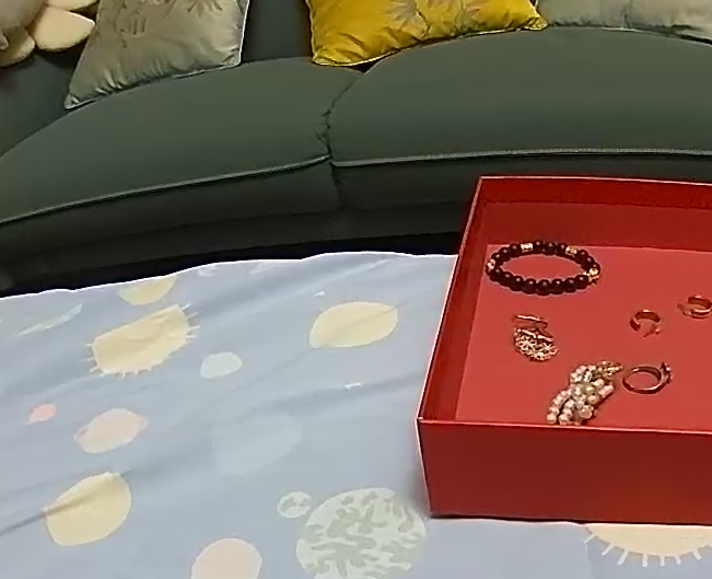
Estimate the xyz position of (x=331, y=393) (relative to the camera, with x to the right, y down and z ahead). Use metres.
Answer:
(-0.012, 0.052, 0.339)

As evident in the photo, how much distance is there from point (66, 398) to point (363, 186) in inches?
25.75

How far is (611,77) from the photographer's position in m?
0.91

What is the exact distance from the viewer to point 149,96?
1.20 metres

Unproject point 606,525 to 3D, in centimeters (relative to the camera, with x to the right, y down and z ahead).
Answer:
(9.6, 8.8, 23.6)

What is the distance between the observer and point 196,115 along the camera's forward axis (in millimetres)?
1057

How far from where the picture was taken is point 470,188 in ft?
3.04

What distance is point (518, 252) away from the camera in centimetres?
42.9

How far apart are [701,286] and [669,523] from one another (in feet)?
0.64

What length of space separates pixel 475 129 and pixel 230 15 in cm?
66.2

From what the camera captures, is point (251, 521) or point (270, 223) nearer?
point (251, 521)

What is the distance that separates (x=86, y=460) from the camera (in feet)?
1.07

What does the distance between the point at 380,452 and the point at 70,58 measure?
1458mm

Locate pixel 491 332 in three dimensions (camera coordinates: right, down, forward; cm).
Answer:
(7.2, 2.2, 35.9)

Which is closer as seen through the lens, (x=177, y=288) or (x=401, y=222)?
(x=177, y=288)

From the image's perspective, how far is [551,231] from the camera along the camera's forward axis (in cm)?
43.0

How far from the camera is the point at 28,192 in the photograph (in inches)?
42.93

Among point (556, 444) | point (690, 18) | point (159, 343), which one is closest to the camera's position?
point (556, 444)

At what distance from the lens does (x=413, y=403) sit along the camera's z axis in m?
0.32

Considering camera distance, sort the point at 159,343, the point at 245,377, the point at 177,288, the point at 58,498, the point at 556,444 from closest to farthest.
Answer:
the point at 556,444 < the point at 58,498 < the point at 245,377 < the point at 159,343 < the point at 177,288

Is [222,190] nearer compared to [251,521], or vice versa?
[251,521]

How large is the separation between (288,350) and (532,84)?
0.69 metres

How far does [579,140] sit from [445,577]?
75.2cm
